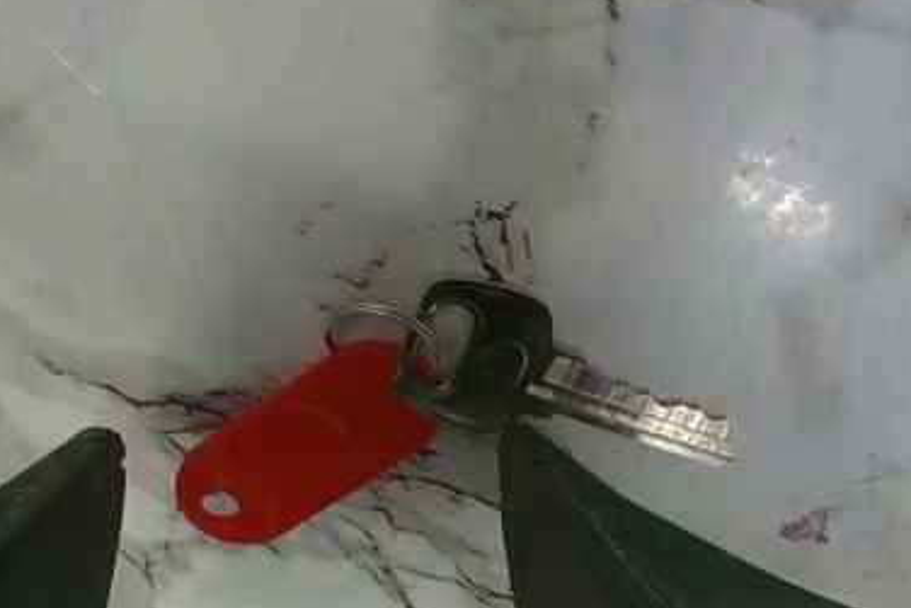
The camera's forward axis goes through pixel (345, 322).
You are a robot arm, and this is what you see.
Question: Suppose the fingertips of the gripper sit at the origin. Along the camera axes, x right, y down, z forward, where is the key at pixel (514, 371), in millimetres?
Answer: (31, -12, -9)

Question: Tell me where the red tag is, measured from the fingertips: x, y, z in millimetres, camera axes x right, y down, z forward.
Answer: (5, -3, -2)

